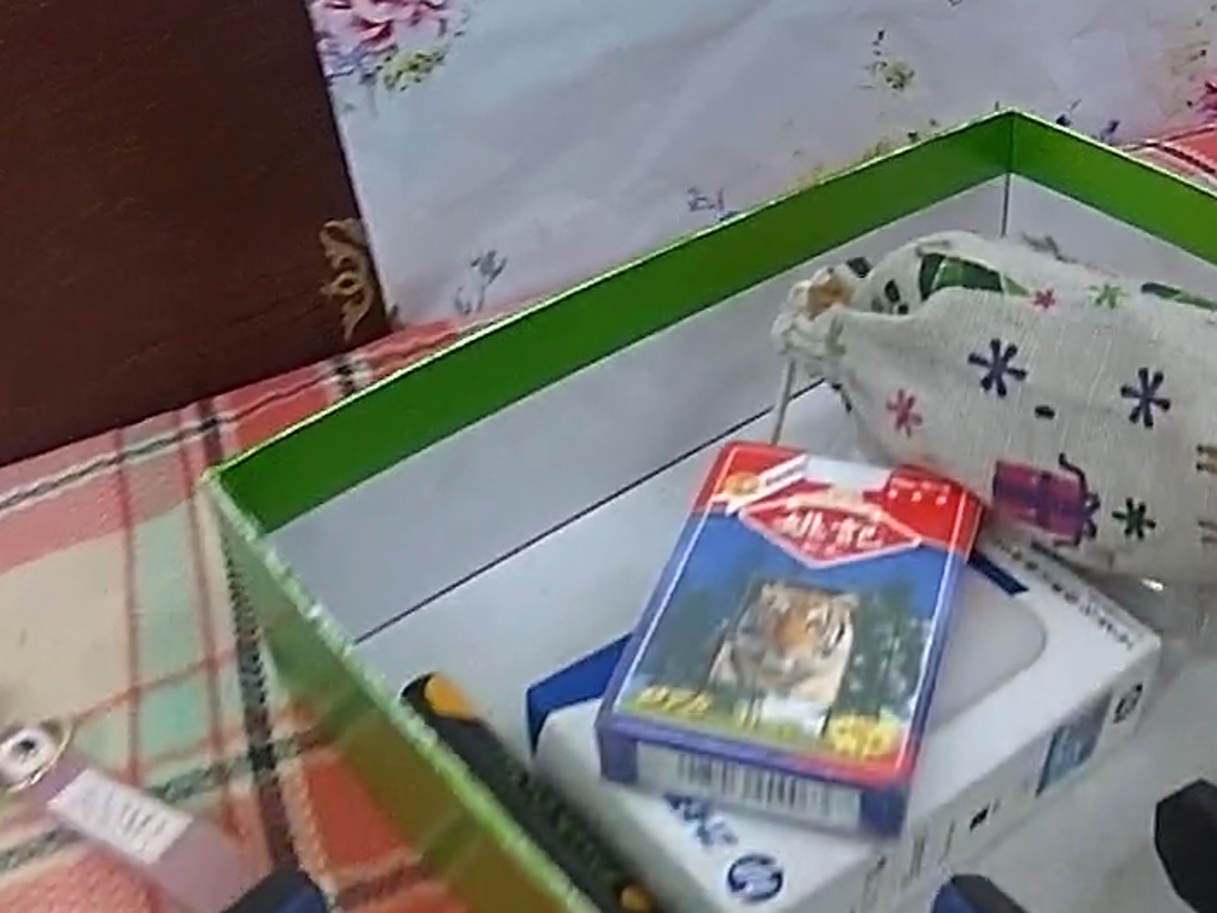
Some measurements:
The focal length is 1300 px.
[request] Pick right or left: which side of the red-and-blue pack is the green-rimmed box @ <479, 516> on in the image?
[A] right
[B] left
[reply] B
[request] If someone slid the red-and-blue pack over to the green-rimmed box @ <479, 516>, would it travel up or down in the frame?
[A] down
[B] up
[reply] B
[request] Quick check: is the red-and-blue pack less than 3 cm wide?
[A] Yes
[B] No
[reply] B
